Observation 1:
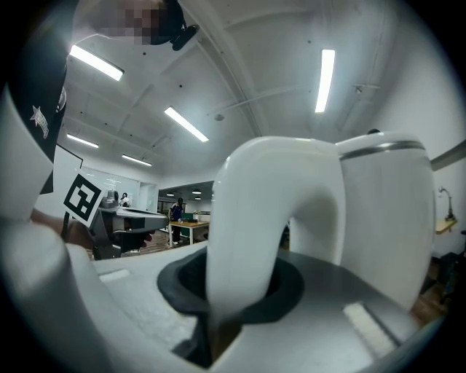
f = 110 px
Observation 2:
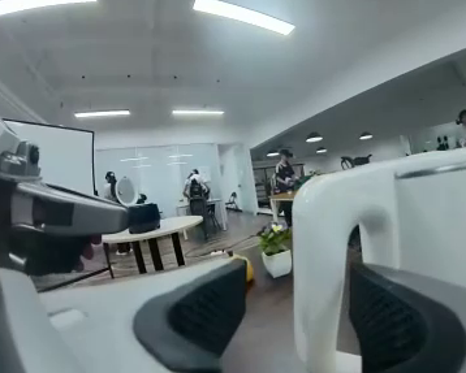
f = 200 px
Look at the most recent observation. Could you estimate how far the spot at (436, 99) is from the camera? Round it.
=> 283 centimetres from the camera.
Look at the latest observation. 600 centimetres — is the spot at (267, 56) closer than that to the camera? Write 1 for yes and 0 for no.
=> 1
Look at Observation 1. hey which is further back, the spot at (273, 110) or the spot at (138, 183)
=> The spot at (138, 183) lies farther out.
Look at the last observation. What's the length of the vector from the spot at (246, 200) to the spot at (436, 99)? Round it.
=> It's about 629 centimetres.
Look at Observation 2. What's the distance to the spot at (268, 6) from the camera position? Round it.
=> It's 228 centimetres away.
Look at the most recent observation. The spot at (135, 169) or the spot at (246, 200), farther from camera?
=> The spot at (246, 200) is further.
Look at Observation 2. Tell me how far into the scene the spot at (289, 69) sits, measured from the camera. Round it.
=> Close to 375 centimetres.
